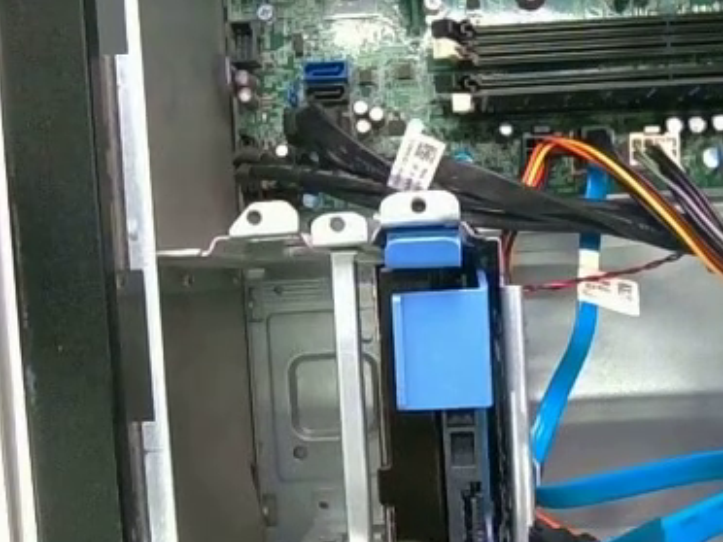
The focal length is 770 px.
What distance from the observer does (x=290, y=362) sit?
329 mm

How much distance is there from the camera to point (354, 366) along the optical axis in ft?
0.57

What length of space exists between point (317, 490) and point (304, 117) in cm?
15.7

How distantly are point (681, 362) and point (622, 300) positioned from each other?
0.08 meters

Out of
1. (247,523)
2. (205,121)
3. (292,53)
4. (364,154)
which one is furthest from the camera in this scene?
(292,53)

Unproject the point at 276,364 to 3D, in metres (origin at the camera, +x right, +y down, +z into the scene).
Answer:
(-0.035, 0.040, 0.330)

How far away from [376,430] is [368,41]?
7.38 inches

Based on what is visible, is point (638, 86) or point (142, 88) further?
point (638, 86)

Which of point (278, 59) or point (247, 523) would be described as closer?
point (247, 523)

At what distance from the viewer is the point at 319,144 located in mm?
265

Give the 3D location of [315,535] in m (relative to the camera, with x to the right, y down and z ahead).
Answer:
(-0.019, 0.109, 0.317)

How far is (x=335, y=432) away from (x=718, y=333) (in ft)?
0.55

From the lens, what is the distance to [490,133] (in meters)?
0.31

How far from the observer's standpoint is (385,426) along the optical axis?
0.577 feet

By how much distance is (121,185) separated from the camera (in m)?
0.17

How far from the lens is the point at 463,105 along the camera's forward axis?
0.29 meters

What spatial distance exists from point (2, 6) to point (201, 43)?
114 mm

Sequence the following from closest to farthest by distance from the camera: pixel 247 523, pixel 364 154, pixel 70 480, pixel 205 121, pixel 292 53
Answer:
pixel 70 480, pixel 364 154, pixel 205 121, pixel 247 523, pixel 292 53

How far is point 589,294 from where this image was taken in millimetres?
256

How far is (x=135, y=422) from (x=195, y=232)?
0.313 ft

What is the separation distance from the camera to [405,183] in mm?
248

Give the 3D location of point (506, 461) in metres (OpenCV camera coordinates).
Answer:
(0.035, 0.045, 0.180)
